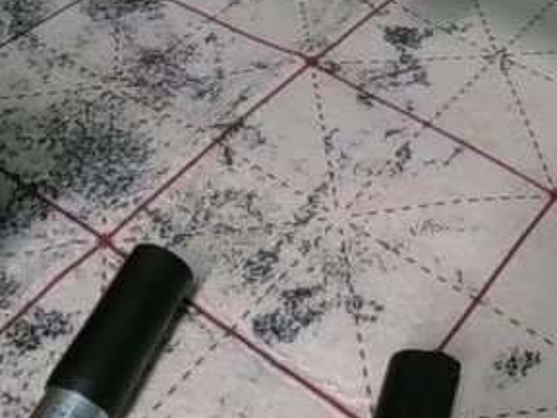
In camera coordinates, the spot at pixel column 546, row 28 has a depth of 29.0 cm.
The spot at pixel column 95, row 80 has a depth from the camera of 27.9 cm.
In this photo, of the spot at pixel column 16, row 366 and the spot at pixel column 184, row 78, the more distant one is the spot at pixel column 184, row 78.
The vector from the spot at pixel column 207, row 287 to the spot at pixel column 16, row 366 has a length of 5.4 cm.
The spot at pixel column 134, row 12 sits 30.5 cm from the camera.
